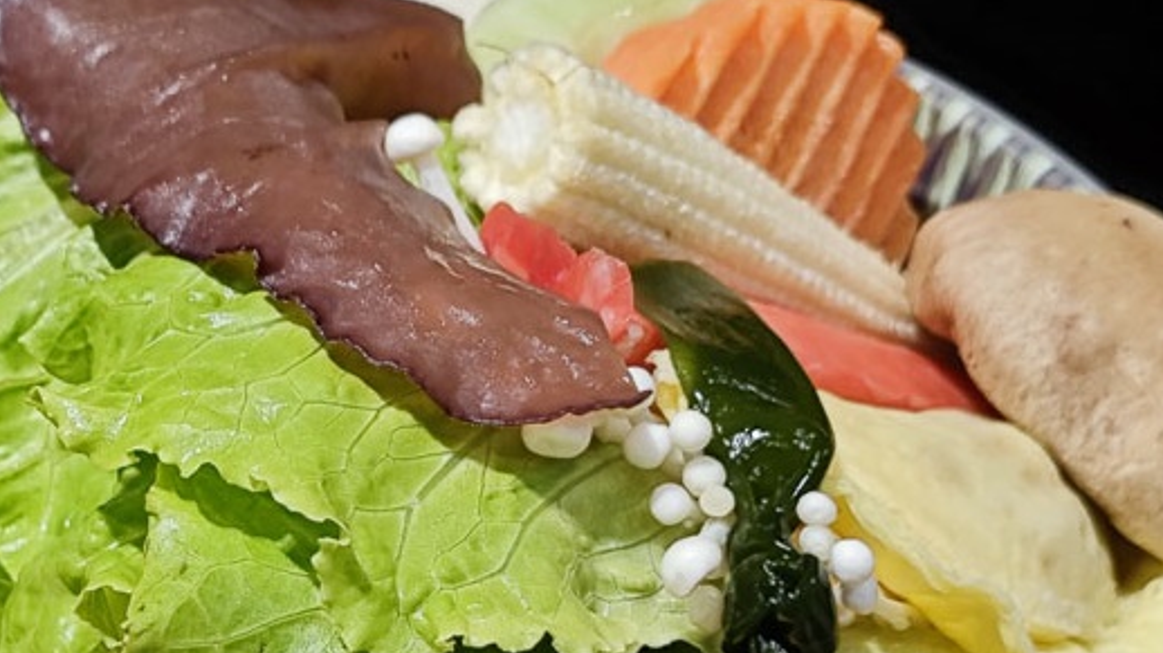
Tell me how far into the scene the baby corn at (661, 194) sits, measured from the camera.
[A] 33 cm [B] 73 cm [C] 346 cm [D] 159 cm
[A]
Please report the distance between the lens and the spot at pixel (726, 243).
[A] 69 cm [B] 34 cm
[B]
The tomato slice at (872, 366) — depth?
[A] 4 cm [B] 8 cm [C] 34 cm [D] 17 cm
[C]
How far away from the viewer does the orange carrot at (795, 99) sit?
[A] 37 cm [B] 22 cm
[A]
